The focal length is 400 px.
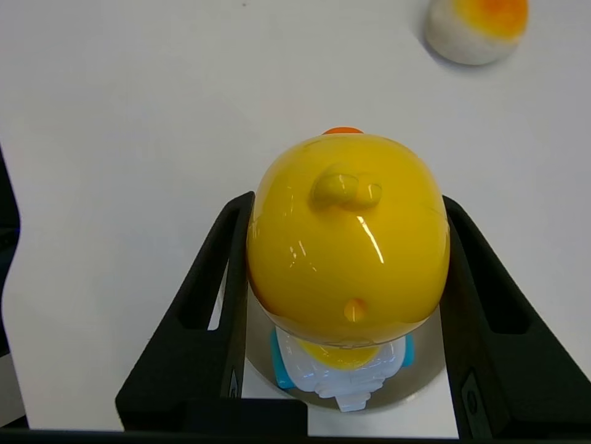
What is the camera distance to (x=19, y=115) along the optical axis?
0.912 feet

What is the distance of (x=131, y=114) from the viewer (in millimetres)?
284

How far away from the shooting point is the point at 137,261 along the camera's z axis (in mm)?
249

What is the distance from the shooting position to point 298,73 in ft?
1.010

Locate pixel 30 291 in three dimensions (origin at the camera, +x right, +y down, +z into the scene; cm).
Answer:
(-15.6, 4.1, 23.7)

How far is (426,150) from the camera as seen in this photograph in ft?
0.944

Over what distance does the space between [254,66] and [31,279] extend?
0.208 m

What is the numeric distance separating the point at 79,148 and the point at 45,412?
6.39 inches

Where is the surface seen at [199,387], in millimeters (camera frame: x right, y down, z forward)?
(-18, 32, 77)

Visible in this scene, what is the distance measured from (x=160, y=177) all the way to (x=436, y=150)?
0.636ft

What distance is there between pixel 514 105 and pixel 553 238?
108 millimetres

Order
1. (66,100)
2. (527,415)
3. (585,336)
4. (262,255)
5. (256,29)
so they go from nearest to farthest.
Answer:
(527,415) → (262,255) → (585,336) → (66,100) → (256,29)

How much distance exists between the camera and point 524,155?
11.46 inches

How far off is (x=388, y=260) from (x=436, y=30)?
0.927 feet

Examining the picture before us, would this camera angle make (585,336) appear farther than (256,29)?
No

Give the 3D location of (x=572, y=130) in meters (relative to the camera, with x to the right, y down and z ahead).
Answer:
(0.212, -0.070, 0.301)

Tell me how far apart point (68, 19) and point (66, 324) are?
229 mm

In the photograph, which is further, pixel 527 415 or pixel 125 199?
pixel 125 199

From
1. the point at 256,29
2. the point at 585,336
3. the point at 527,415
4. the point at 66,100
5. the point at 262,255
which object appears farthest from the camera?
the point at 256,29

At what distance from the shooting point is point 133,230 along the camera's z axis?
10.04 inches

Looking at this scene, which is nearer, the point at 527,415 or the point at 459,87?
the point at 527,415

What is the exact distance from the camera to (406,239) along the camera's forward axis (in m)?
0.095

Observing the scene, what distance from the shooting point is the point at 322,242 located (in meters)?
0.094
